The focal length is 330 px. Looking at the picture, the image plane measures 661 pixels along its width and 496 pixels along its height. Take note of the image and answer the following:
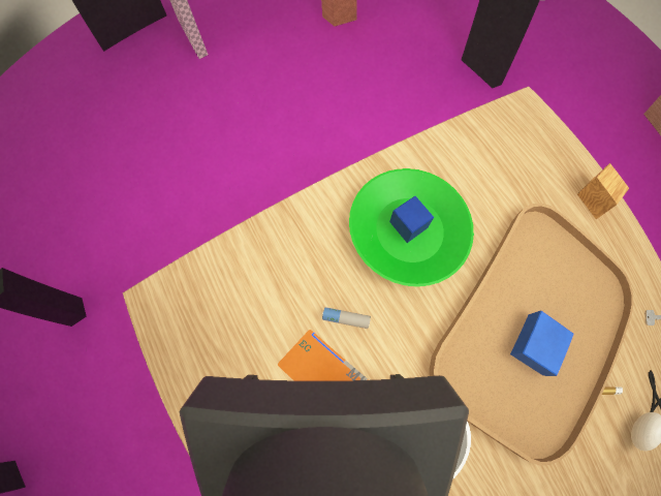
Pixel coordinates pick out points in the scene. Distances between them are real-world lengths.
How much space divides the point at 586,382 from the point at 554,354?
0.308ft

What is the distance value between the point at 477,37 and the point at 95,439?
105.00 inches

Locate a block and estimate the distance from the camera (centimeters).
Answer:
[411, 219], 34.8 centimeters

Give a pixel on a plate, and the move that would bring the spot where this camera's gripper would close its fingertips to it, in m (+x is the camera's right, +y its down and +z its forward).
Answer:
[426,248], offset (0.114, -0.065, 0.217)

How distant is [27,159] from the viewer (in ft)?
5.070

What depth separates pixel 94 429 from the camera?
3.307ft

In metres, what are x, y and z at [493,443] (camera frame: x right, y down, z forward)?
(0.184, 0.221, 0.294)

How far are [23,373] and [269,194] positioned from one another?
5.276 ft

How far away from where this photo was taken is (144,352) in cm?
34.4

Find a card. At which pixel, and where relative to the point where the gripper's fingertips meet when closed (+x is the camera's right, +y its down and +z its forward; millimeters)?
(317,362), offset (-11, 56, 183)

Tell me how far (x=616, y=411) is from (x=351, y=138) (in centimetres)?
136.0

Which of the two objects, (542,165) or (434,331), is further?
(542,165)

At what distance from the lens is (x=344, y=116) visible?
1.458m

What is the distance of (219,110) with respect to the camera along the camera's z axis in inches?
59.58

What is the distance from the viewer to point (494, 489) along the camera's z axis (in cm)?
27.4

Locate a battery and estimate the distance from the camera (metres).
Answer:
(346, 317), 0.338 metres

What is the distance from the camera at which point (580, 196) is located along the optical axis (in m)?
0.388

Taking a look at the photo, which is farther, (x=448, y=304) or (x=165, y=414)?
(x=165, y=414)

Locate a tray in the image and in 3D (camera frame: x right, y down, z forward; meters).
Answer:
(498, 317), at (0.194, 0.081, 0.340)

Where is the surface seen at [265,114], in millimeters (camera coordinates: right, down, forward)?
(-313, -648, 1484)

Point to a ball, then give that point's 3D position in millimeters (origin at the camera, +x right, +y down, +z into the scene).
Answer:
(647, 431), at (411, 238, 234)

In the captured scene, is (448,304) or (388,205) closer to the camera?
(448,304)

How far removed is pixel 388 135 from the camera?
141.0cm
